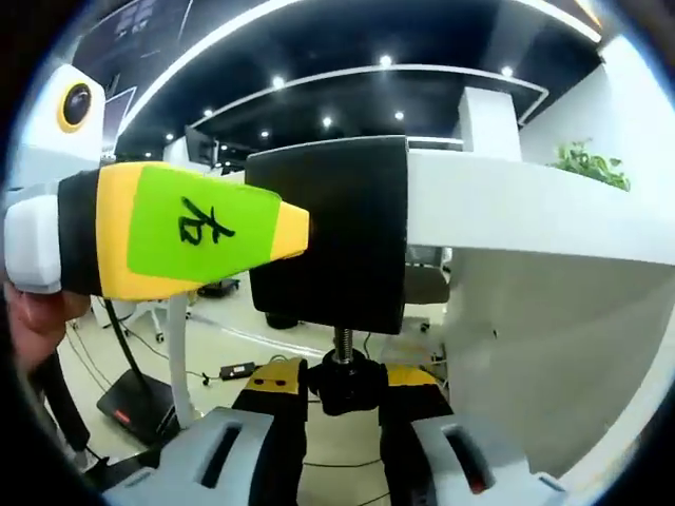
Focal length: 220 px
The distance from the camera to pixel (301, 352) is 108.4 cm.
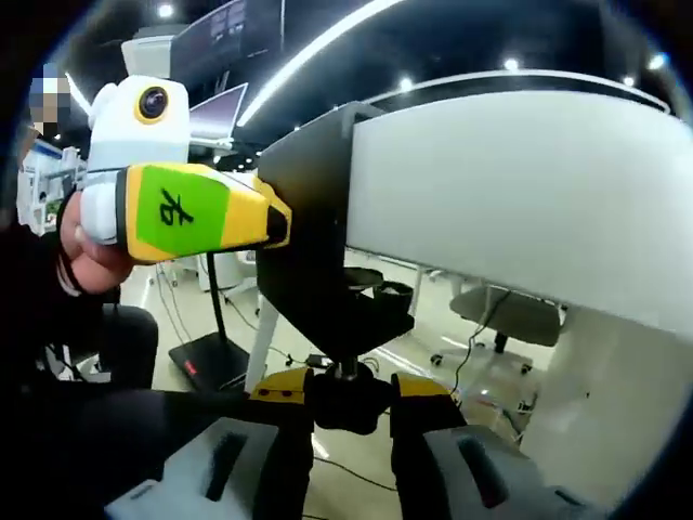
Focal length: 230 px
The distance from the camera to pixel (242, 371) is 78.7 cm.
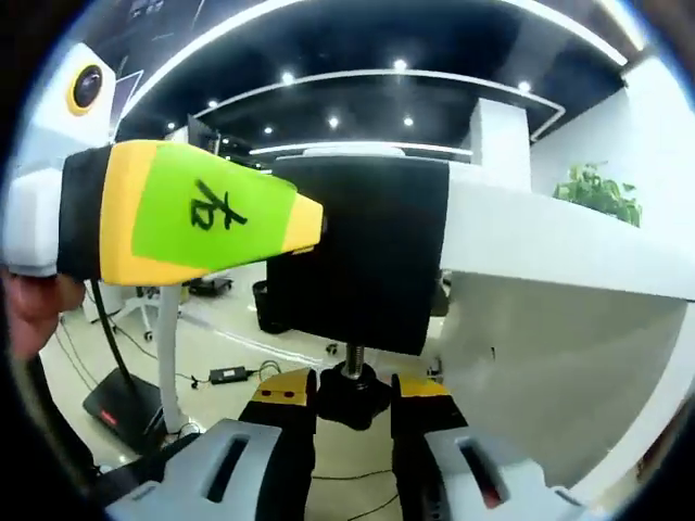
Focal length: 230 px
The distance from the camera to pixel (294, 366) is 101.1 cm.
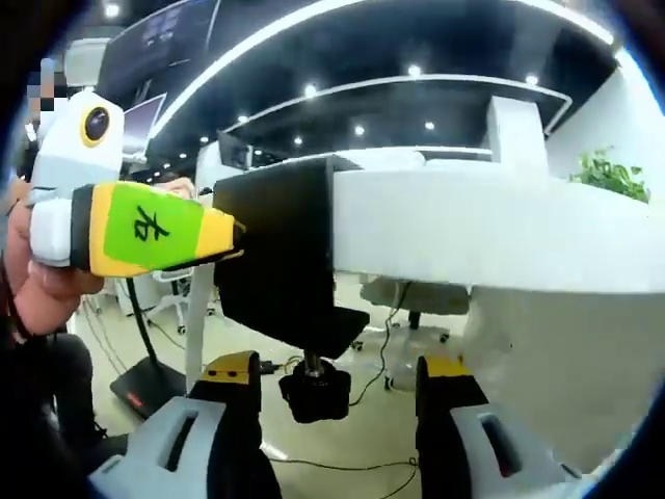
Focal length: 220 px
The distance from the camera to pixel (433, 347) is 110.7 cm.
